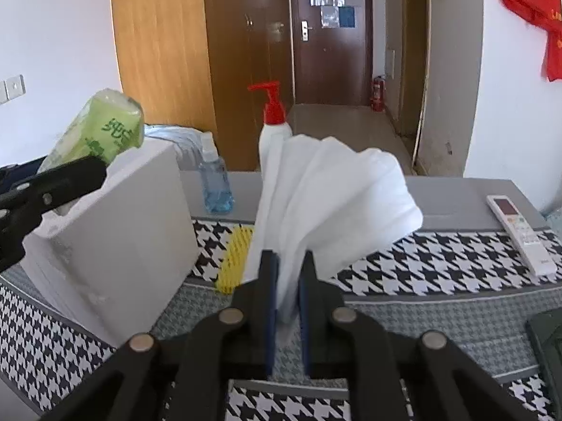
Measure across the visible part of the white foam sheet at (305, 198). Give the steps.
Real size ≈ 6.8 cm
Opposite edges: (270, 150), (352, 262)
Size in pixels = √((352 − 270)² + (262 − 150)²) = 139 px
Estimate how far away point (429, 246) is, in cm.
36.0
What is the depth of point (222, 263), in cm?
35.9
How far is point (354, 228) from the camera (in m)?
0.128
